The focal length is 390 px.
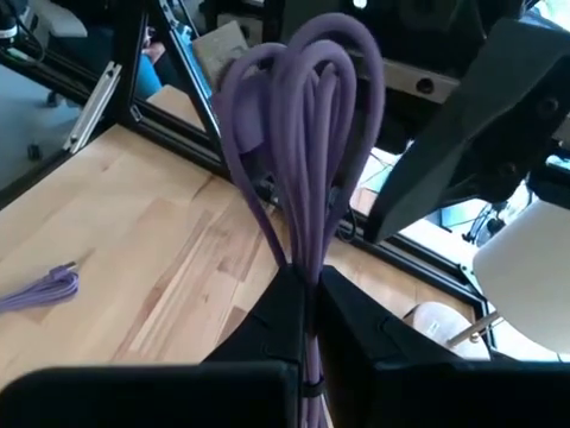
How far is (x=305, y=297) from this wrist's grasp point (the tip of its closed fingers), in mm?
24

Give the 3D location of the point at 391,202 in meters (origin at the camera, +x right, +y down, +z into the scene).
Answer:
(0.026, -0.003, 0.095)

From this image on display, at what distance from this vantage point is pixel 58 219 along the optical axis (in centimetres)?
49.3

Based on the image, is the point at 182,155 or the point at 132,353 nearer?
the point at 132,353

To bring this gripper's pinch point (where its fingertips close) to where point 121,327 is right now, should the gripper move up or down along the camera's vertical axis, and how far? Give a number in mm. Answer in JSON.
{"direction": "down", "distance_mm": 112}

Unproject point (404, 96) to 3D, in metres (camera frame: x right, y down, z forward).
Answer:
(0.048, -0.047, 0.155)

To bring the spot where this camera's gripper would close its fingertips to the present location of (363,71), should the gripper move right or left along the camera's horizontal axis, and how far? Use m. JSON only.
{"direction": "right", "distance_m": 0.019}

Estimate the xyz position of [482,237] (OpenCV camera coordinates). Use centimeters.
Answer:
(105.0, 12.4, 205.9)

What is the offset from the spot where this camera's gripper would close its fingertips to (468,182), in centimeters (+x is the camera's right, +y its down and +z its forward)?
(5.7, -3.0, 2.8)

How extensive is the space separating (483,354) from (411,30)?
591 millimetres

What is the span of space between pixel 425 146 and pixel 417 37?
0.210 feet

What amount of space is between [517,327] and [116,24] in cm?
65.4

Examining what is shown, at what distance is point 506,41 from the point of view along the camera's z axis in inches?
4.46

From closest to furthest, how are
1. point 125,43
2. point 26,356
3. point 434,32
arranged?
point 434,32 < point 26,356 < point 125,43

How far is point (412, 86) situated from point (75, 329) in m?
0.424

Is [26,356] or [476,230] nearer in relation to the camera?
[26,356]

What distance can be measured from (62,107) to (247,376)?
2.161 meters

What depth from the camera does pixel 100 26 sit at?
117.3 cm

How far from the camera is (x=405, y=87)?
0.487ft

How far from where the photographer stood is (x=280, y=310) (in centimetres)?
7.6

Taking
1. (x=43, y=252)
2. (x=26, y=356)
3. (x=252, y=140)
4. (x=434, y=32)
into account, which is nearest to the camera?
(x=252, y=140)

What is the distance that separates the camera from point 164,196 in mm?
592

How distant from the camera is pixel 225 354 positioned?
60 millimetres

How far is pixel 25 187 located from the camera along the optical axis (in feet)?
1.653

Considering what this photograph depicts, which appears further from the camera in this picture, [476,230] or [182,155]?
[476,230]

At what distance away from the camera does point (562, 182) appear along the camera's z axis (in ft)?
0.485

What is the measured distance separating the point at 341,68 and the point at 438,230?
0.810 meters
